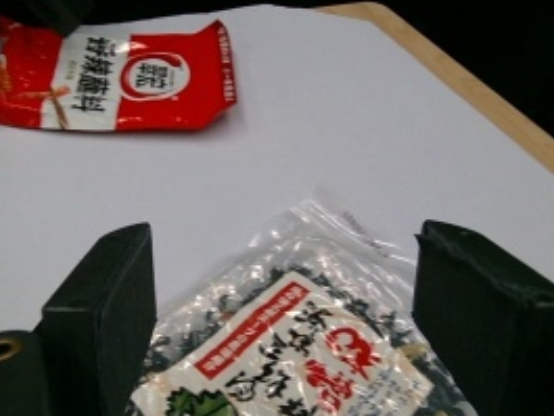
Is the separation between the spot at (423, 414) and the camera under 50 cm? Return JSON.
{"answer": true}
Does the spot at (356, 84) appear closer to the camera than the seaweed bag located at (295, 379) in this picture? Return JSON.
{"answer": false}
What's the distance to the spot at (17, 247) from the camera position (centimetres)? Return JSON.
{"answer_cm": 28.0}
